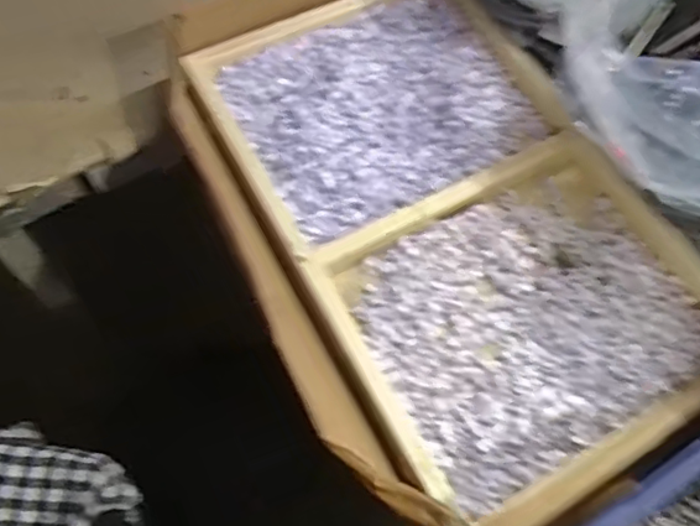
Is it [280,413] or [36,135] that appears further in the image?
[280,413]

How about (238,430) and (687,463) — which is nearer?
(687,463)

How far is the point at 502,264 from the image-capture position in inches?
15.66

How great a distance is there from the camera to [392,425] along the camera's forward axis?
34.5cm

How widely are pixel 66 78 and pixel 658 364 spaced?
40.7cm

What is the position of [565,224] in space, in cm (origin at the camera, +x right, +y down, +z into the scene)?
(12.6, -2.3, 40.9)

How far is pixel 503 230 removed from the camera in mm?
407

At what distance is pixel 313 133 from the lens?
0.416m

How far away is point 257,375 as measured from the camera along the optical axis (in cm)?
82.6

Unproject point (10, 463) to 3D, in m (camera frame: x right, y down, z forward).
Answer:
(-0.151, 0.089, 0.335)

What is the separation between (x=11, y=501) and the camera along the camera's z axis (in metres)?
0.330

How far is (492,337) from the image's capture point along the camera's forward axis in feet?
1.241

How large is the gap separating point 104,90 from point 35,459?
0.249m

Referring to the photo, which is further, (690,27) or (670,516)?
(690,27)

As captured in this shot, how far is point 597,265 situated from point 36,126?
0.358 metres

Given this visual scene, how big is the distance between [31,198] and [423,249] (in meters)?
0.240

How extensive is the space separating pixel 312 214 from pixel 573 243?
5.94 inches

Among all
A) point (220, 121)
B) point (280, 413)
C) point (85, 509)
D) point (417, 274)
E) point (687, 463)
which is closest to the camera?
point (687, 463)

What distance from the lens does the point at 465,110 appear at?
438 mm

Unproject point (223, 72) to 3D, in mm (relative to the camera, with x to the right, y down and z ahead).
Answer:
(-80, -121, 455)

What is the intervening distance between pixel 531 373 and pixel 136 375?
0.551 metres

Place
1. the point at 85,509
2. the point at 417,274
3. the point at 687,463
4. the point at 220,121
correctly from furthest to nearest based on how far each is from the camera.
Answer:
the point at 220,121 → the point at 417,274 → the point at 85,509 → the point at 687,463

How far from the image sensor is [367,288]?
39.5 centimetres
